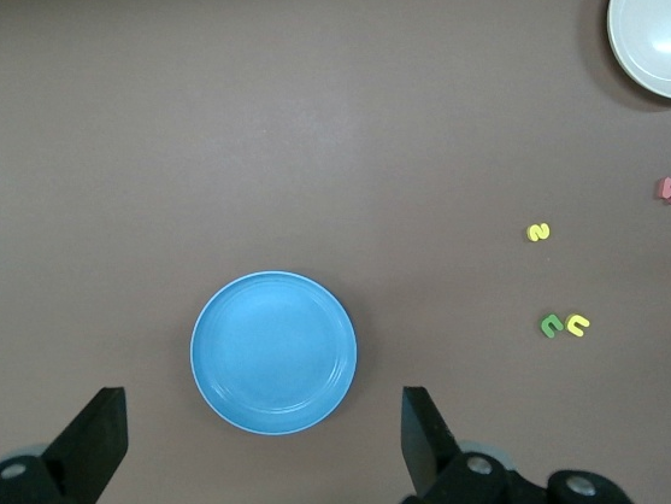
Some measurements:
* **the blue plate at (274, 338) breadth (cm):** 19.8
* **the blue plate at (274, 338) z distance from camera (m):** 0.571
